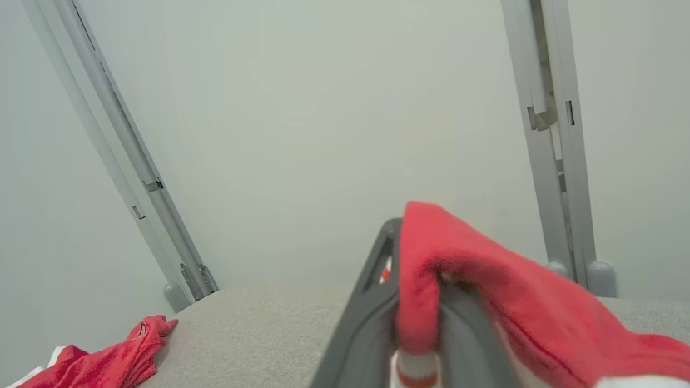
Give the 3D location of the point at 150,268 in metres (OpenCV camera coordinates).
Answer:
(-0.464, 0.180, 1.057)

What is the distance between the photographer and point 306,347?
418 mm

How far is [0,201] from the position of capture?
841mm

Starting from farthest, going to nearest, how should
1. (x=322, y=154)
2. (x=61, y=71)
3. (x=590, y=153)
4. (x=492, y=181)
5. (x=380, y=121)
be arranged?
(x=61, y=71)
(x=322, y=154)
(x=380, y=121)
(x=492, y=181)
(x=590, y=153)

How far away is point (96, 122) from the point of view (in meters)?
0.958

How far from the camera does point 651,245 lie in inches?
21.21

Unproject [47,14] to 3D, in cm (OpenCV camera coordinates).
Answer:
(-58.5, -35.5, 87.6)

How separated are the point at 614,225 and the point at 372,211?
425mm

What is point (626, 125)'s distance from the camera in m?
0.504

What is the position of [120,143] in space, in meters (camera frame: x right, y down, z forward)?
(-0.497, -0.113, 0.986)

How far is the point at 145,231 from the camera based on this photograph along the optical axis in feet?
3.354

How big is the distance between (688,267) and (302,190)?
0.684m

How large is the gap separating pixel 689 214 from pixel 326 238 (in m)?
0.646

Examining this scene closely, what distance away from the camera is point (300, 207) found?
2.923ft

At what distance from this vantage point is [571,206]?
58.9 centimetres

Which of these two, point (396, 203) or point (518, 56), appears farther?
point (396, 203)

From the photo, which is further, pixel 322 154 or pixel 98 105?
pixel 98 105

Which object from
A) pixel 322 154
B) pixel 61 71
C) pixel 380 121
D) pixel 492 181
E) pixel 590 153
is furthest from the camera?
pixel 61 71

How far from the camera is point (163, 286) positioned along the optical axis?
1.090 m

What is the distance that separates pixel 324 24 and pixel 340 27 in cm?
3.2

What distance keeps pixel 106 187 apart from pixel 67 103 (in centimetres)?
18.8

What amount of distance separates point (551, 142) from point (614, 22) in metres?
0.176

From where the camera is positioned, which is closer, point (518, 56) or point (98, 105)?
point (518, 56)
